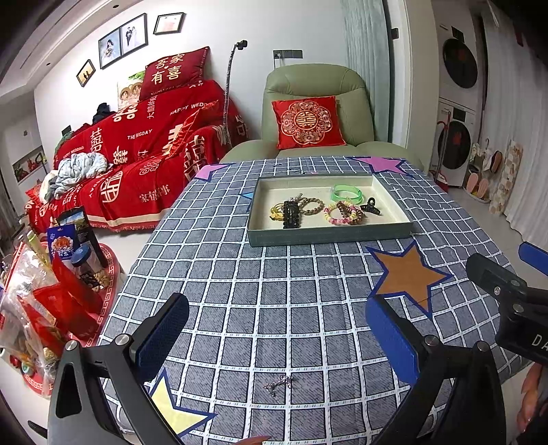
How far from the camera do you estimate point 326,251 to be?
1.080 feet

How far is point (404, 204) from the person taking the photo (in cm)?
42.0

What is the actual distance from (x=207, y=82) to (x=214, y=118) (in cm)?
59.1

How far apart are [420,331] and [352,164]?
54.6 centimetres

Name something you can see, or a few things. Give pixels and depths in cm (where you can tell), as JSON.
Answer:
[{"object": "small silver chain", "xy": [277, 383]}, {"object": "grey tray", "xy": [328, 236], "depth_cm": 33.3}]

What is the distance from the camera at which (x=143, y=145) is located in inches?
57.42

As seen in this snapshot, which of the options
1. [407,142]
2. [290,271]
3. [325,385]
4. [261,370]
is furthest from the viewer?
[407,142]

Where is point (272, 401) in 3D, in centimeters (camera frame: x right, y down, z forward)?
(-0.4, 16.9, 16.4)

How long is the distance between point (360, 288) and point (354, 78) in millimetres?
1550

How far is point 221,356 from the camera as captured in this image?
0.681 ft

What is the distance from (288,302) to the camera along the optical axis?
0.263 m

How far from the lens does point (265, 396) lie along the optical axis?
6.65 inches

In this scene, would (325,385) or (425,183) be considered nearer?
(325,385)

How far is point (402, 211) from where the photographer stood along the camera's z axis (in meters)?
0.352

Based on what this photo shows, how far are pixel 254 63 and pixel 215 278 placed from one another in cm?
190.6

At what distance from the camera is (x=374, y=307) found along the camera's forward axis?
0.095 metres

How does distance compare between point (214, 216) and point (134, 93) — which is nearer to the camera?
point (214, 216)

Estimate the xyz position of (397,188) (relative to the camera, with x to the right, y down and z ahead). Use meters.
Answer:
(0.318, -0.119, 0.480)
